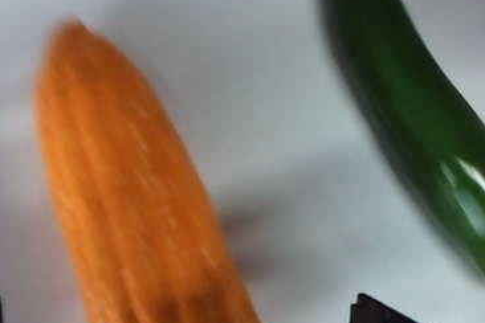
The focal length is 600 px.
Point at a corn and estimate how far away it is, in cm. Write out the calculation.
Position in the image: (150, 276)
Edge pixels: (75, 277), (224, 237)
Apparent size = sqrt((224 - 75)^2 + (277 - 237)^2) = 154 px
True size ≈ 4.3 cm
Depth = focal length * true size / apparent size = 600 * 4.3 / 154 = 16.8 cm
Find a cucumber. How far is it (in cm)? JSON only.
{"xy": [433, 127], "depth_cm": 18.1}
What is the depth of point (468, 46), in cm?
21.4
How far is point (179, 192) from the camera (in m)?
0.163
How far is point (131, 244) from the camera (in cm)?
15.6
